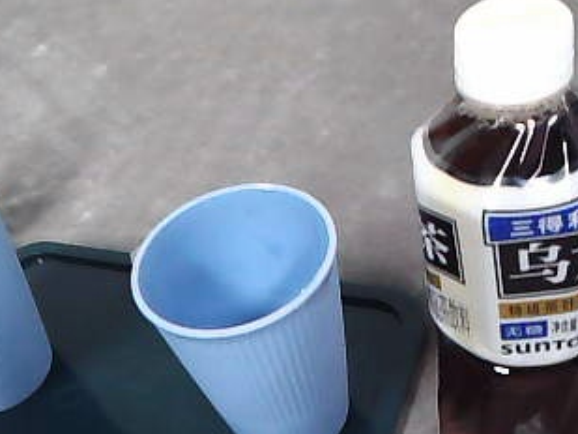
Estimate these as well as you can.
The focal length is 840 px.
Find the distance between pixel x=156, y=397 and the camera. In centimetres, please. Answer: 42.1 cm.
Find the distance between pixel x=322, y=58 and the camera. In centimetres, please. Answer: 62.1 cm.
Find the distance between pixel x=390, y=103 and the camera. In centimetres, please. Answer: 56.5 cm.
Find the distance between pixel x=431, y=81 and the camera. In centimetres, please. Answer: 57.5 cm.
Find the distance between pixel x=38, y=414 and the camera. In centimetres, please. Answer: 42.8 cm.
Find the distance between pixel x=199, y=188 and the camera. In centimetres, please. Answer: 54.3 cm.
